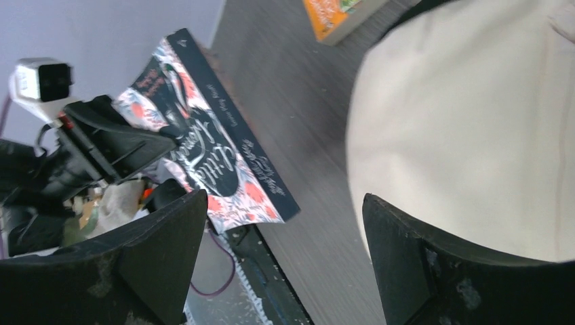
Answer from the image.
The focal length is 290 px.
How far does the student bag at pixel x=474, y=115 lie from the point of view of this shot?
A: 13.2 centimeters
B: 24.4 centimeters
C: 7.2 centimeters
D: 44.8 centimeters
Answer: B
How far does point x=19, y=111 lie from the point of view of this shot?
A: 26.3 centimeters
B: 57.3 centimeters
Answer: B
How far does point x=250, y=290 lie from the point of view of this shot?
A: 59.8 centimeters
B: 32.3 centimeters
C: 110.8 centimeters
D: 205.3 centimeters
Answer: A
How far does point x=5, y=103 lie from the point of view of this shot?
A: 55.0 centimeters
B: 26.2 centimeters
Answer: A
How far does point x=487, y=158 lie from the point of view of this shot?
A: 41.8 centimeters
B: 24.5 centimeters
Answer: B
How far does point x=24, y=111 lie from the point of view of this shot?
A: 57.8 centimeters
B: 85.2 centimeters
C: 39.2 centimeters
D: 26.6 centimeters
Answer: A
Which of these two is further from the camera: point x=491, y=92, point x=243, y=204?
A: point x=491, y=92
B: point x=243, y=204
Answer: B
